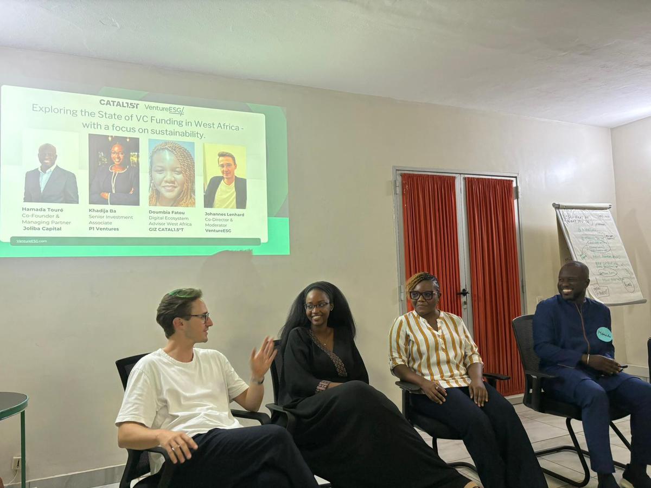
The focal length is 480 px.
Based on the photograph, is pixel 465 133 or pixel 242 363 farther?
pixel 465 133

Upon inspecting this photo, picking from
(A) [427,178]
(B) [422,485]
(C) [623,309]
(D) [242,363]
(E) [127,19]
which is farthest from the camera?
(C) [623,309]

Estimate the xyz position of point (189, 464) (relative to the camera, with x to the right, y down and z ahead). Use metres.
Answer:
(-0.54, 0.87, 1.90)

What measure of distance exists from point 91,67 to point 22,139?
25.4 inches

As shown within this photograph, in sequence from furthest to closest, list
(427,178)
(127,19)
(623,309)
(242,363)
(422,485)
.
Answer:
(623,309) → (427,178) → (242,363) → (127,19) → (422,485)

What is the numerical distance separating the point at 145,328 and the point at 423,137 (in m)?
2.72

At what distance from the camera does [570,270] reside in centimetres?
308

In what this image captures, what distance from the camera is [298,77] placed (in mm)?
3600

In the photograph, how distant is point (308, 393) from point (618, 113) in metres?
4.16

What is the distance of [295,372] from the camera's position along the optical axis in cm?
261

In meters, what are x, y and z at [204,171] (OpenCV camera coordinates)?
(-0.85, -0.51, 3.40)

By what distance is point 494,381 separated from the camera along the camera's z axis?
9.80 ft

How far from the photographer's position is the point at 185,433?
1963mm

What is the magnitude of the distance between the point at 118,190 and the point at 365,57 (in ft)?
6.15

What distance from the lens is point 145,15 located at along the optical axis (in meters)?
2.67

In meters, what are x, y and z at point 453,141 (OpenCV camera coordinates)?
(1.15, -0.92, 4.34)

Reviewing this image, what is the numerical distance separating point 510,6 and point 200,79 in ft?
6.79

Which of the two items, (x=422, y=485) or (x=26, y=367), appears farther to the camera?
(x=26, y=367)

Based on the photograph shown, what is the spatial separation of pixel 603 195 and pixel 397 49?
10.5ft

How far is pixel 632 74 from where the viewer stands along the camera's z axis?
3752 mm

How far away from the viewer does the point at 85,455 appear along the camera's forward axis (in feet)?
9.82

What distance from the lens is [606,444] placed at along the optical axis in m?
2.52
